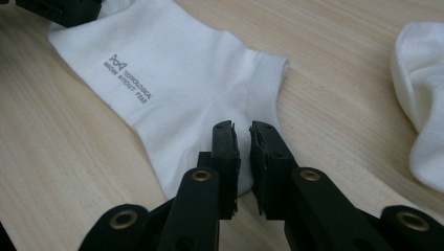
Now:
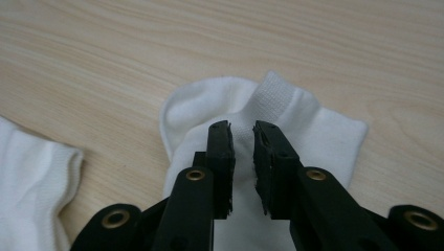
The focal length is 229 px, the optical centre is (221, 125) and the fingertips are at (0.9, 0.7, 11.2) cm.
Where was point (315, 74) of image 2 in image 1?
out of view
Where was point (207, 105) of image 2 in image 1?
[437, 46]
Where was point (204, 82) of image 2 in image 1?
[430, 23]
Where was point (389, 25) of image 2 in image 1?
out of view
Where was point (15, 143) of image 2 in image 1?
[224, 42]
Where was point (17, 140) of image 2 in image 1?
[225, 40]
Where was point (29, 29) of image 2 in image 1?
out of view
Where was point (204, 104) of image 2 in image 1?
[434, 45]
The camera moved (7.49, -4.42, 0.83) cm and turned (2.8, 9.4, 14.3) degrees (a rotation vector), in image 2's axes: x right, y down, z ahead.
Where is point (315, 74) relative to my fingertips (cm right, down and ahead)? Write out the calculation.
Match in image 1: out of view, so can't triangulate
Depth ≈ 14.9 cm
Right of the camera = (x − centre x) × depth ÷ focal length = (315 − 221) × 14.9 ÷ 229 = 6.1 cm
Down from the camera = (y − centre y) × depth ÷ focal length = (74 − 125) × 14.9 ÷ 229 = -3.3 cm
Offset = (right, down, depth) − fingertips = (6.1, -3.3, 14.9) − (0.9, 0.7, 11.2) = (5.2, -4.0, 3.7) cm
Is that point where the fingertips would close? no
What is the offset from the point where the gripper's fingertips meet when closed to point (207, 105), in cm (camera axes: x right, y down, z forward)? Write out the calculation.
Match in image 1: (437, 46)
Lens distortion: small
With the camera's turn undone = (437, 46) rotated by (-2.8, -9.4, -14.3) degrees = (352, 27)
Disparity in x = 352 − 207 = 145 px
Pixels from centre = 352 − 221 = 131 px
Depth = (focal length × move right − pixels from centre × move ahead) ÷ disparity = (229 × 7.49 − 131 × 0.83) ÷ 145 = (1715.21 − 108.73) ÷ 145 = 1606.48 ÷ 145 = 11.1 cm
Right of the camera = (x − centre x) × depth ÷ focal length = (207 − 221) × 11.1 ÷ 229 = -0.7 cm
Down from the camera = (y − centre y) × depth ÷ focal length = (105 − 125) × 11.1 ÷ 229 = -1.0 cm
Offset = (right, down, depth) − fingertips = (-0.7, -1.0, 11.1) − (0.9, 0.7, 11.2) = (-1.6, -1.7, -0.1) cm
Is that point where the fingertips would close? maybe
